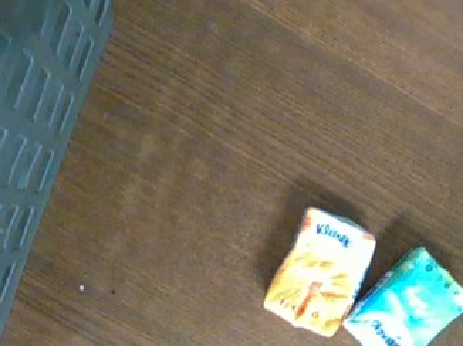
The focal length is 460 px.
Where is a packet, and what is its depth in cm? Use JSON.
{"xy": [316, 282], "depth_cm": 30.9}
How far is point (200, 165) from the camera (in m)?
0.328
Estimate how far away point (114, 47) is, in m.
0.324
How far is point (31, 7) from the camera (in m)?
0.196
